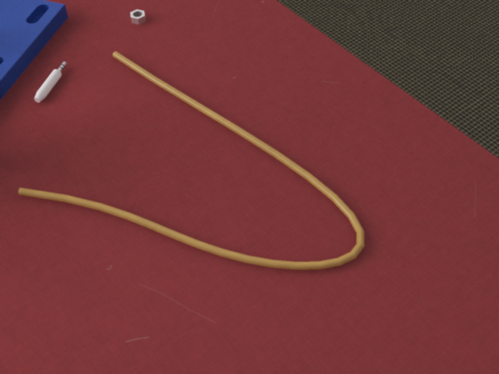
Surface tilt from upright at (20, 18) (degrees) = 90°
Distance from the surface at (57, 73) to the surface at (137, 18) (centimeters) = 10cm
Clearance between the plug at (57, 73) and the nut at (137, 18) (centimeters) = 8cm
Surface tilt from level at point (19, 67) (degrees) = 90°
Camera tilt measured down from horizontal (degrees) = 50°
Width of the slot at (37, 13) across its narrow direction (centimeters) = 1cm
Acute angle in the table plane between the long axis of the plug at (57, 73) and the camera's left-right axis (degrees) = 73°
